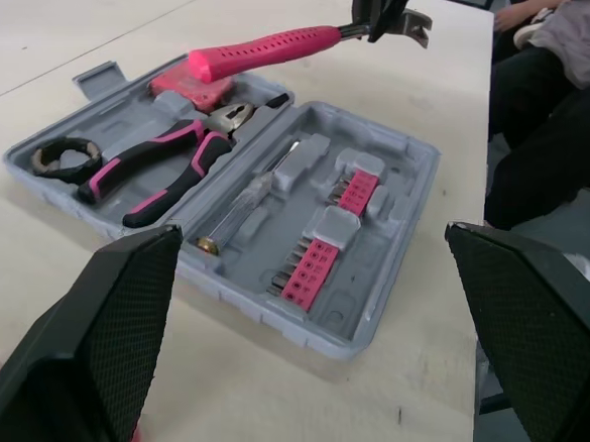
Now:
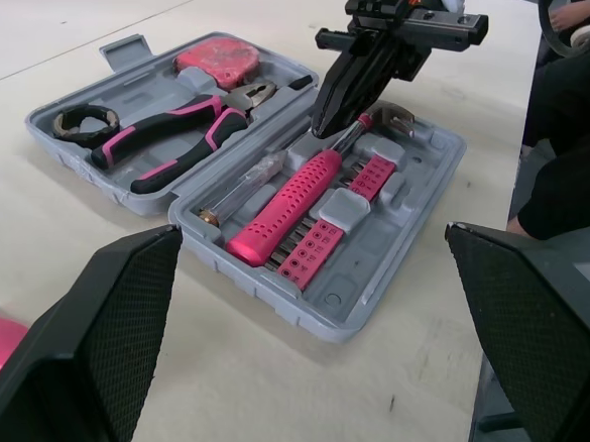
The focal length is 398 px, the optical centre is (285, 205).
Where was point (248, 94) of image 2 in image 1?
[228, 116]
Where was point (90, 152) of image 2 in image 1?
[76, 188]
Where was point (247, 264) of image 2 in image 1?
[251, 291]
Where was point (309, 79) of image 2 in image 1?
[285, 97]
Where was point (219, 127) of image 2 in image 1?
[204, 152]
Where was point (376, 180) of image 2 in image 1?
[362, 194]
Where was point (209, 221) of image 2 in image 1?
[207, 249]
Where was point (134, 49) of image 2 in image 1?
[108, 77]
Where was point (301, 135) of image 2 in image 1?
[285, 155]
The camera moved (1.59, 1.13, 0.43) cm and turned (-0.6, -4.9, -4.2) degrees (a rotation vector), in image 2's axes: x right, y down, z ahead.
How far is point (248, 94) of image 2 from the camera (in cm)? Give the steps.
Match in image 1: (228, 116)
Lens distortion: small
Corrected for the turn = (228, 116) rotated by (0.6, 4.9, 4.2) degrees = (269, 110)
Disparity in x = 269 − 248 = 21 px
Pixels from centre = 269 − 285 = -16 px
Depth = (focal length × move right − pixels from centre × move ahead) / disparity = (398 × 1.59 − (-16) × 0.43) / 21 = (632.82 − (-6.88)) / 21 = 639.7 / 21 = 30.5 cm
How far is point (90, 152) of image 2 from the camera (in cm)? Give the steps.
Match in image 1: (76, 188)
Lens distortion: small
Corrected for the turn = (76, 188) rotated by (0.6, 4.9, 4.2) degrees = (119, 171)
Disparity in x = 119 − 90 = 29 px
Pixels from centre = 119 − 285 = -166 px
Depth = (focal length × move right − pixels from centre × move ahead) / disparity = (398 × 1.59 − (-166) × 0.43) / 29 = (632.82 − (-71.38)) / 29 = 704.2 / 29 = 24.3 cm
